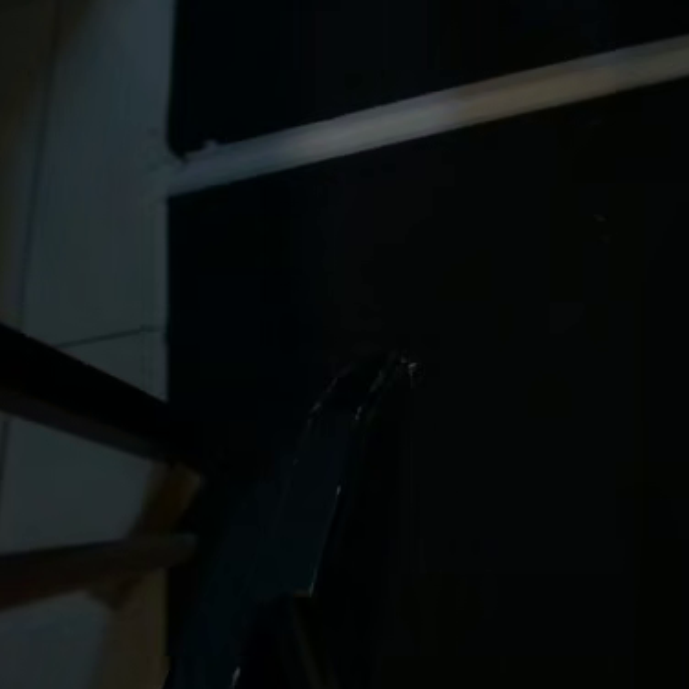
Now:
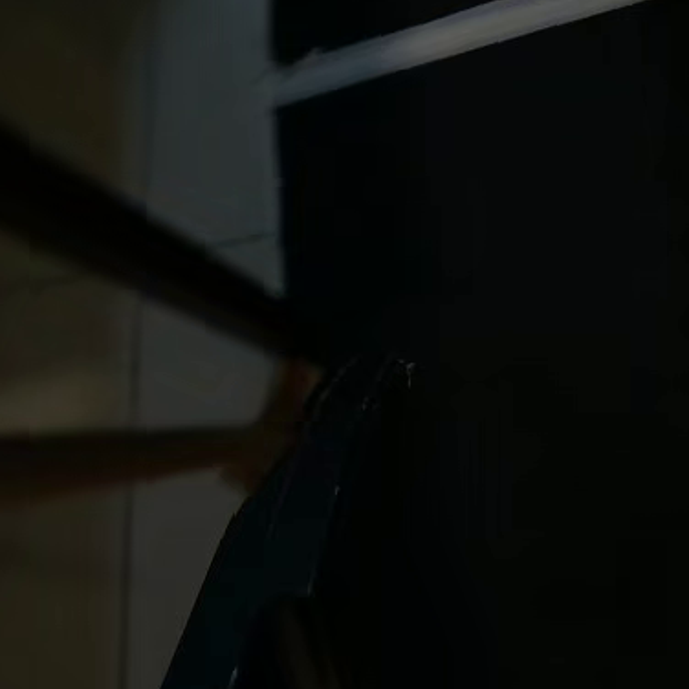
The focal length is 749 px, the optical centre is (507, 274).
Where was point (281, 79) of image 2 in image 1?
[176, 169]
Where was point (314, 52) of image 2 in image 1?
[211, 143]
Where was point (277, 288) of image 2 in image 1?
[161, 389]
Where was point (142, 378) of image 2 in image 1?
[2, 483]
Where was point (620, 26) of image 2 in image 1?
[516, 132]
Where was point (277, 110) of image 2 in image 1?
[169, 200]
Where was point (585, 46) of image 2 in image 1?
[482, 150]
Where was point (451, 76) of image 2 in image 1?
[350, 173]
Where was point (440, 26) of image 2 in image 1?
[341, 123]
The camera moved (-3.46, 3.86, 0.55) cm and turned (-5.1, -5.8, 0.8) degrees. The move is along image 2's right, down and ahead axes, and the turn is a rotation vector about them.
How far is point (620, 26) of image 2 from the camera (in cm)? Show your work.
Match in image 1: (516, 132)
Lens distortion: small
With the camera's turn undone = (516, 132) rotated by (5.1, 5.8, -0.8) degrees = (591, 60)
Shift in y = 60 - 26 = 34 px
Pixels from centre = 60 - 274 = -214 px
Depth = (focal length × move down - pixels from centre × move ahead) / shift = (749 × 3.86 - (-214) × 0.55) / 34 = (2891.14 - (-117.7)) / 34 = 3008.84 / 34 = 88.5 cm
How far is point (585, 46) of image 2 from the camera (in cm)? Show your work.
Match in image 1: (482, 150)
Lens distortion: small
With the camera's turn undone = (482, 150) rotated by (5.1, 5.8, -0.8) degrees = (556, 80)
Shift in y = 80 - 46 = 34 px
Pixels from centre = 80 - 274 = -194 px
Depth = (focal length × move down - pixels from centre × move ahead) / shift = (749 × 3.86 - (-194) × 0.55) / 34 = (2891.14 - (-106.7)) / 34 = 2997.84 / 34 = 88.2 cm
